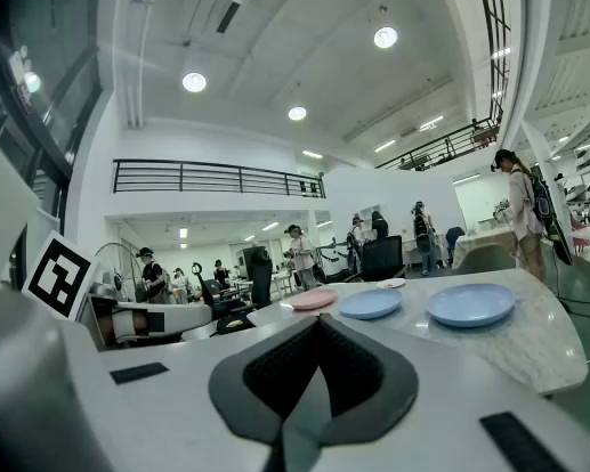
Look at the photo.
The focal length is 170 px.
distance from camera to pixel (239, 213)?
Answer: It's about 439.8cm away.
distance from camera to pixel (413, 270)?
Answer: It's about 339.8cm away.
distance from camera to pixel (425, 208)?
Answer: It's about 329.6cm away.
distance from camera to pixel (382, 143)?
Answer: It's about 691.7cm away.
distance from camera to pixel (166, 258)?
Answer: It's about 576.1cm away.
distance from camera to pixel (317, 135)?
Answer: It's about 621.0cm away.
